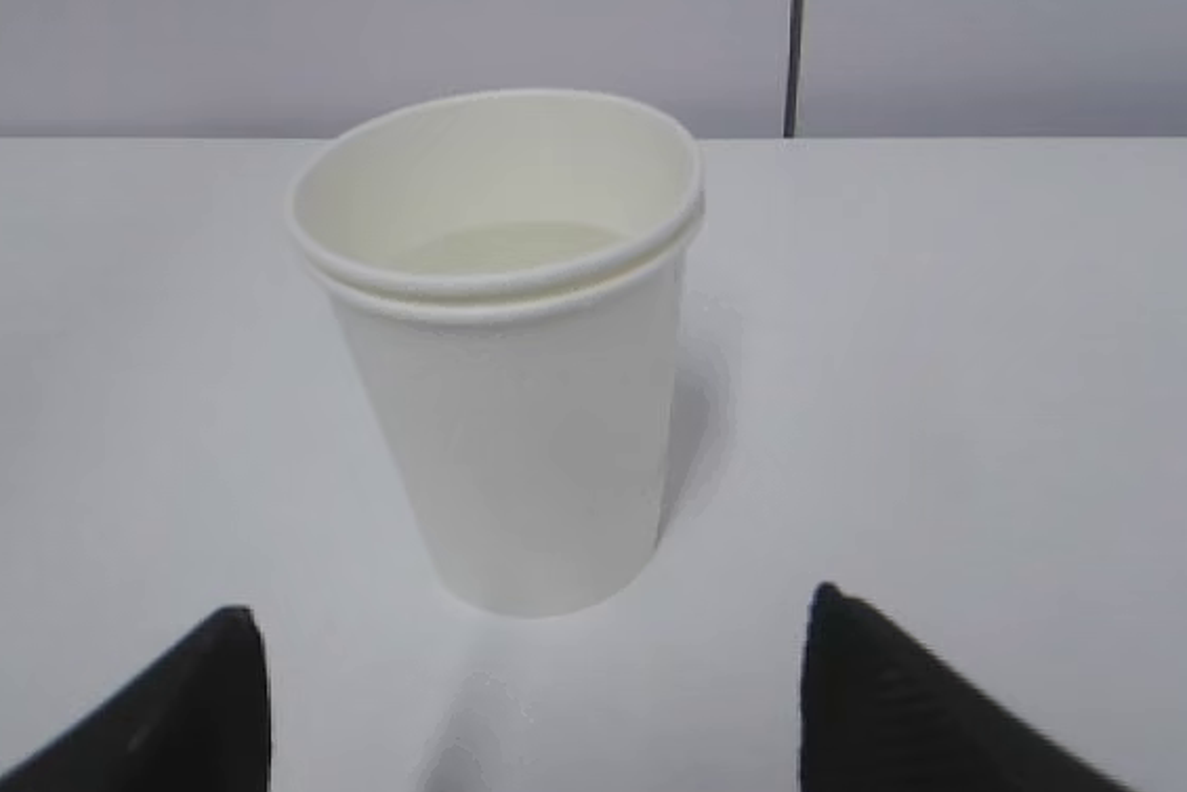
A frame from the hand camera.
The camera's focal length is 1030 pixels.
The cup — real length? Tell me briefly.
Answer: The physical length of the cup comes to roughly 0.102 meters.
Let's figure out how wide the cup is. Tell me briefly.
Answer: To fit around the cup, the fingers should spread 0.059 meters.
